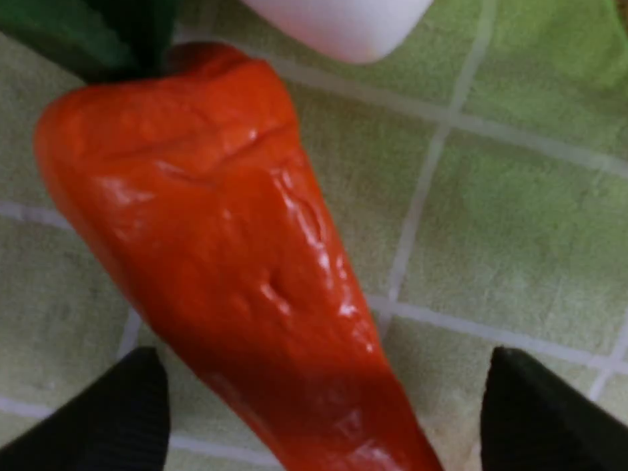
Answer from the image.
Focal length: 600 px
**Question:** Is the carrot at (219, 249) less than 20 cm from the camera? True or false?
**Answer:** True

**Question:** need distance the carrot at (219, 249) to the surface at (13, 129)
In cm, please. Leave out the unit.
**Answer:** 5.2

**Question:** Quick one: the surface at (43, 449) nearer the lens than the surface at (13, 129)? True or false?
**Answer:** True

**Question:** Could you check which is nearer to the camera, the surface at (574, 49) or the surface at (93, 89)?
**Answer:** surface at (93, 89)

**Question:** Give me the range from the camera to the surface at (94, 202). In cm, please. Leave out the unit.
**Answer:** 8.3

